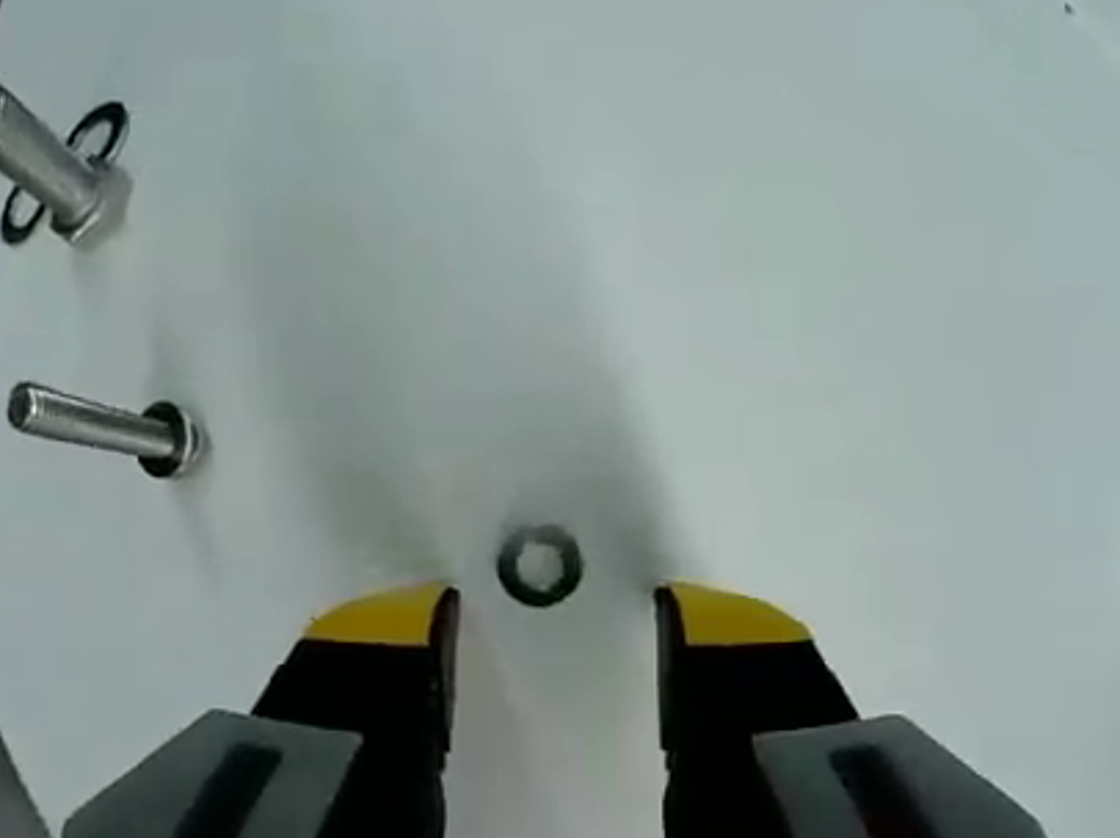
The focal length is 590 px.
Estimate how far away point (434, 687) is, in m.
0.077
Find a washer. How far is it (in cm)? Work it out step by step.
Location: (539, 569)
Edges: (497, 566), (583, 566)
Size in the image = 583 - 497 = 86 px
Real size ~ 1.9 cm
Depth = focal length * real size / size in the image = 590 * 1.9 / 86 = 13.0 cm
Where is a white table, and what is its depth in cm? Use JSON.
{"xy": [795, 111], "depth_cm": 15.8}
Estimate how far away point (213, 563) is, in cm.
12.7
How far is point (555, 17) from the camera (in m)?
0.170
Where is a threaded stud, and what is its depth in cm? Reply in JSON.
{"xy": [92, 425], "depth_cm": 9.3}
